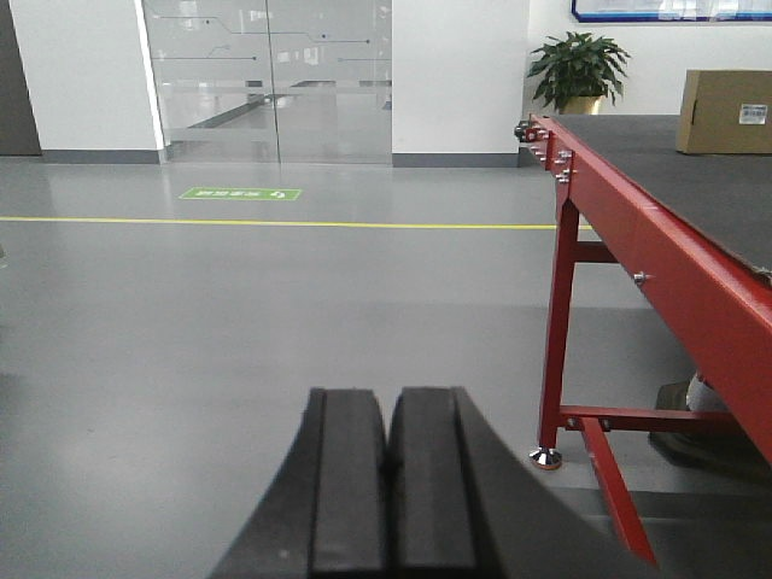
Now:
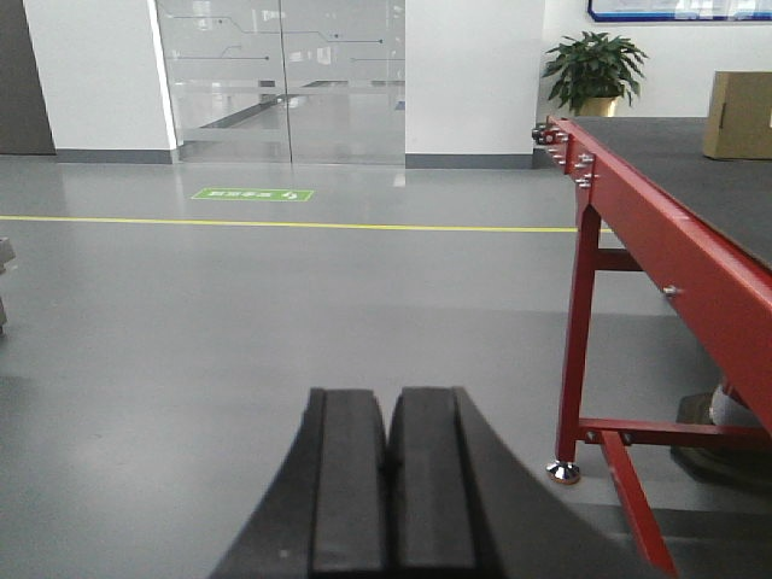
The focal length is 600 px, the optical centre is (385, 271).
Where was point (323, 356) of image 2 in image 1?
[312, 351]
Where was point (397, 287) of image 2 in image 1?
[384, 284]
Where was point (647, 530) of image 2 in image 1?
[625, 511]
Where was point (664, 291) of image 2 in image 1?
[635, 280]
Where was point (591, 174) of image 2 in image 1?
[570, 169]
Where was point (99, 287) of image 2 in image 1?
[88, 286]
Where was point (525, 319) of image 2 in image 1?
[510, 313]
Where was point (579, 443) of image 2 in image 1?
[560, 430]
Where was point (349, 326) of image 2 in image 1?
[337, 321]
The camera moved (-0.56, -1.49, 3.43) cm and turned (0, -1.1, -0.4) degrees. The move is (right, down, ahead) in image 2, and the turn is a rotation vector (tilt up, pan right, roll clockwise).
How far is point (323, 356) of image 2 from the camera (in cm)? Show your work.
Same point in image 1: (312, 351)
Lens distortion: small
Corrected for the turn = (312, 351) rotated by (0, 1.1, 0.4) degrees = (323, 350)
Parallax in y = 350 - 356 = -6 px, too small to triangulate
Depth ≈ 189.9 cm
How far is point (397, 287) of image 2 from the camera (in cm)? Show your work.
Same point in image 1: (384, 284)
Lens distortion: small
Corrected for the turn = (384, 284) rotated by (0, 1.1, 0.4) degrees = (395, 284)
Parallax in y = 284 - 287 = -3 px, too small to triangulate
Depth ≈ 238.5 cm
